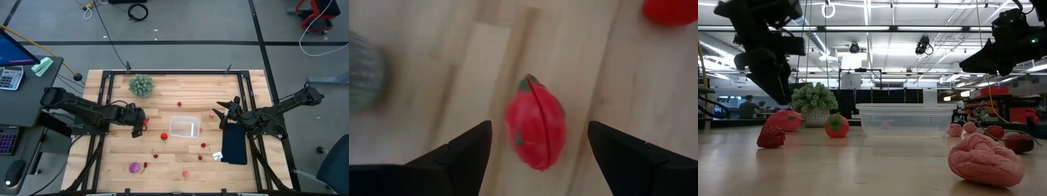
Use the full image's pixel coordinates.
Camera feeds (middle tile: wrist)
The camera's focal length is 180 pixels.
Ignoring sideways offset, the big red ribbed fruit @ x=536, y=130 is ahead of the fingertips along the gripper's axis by 1.6 cm.
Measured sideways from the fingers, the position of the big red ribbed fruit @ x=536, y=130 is 0.2 cm to the left.
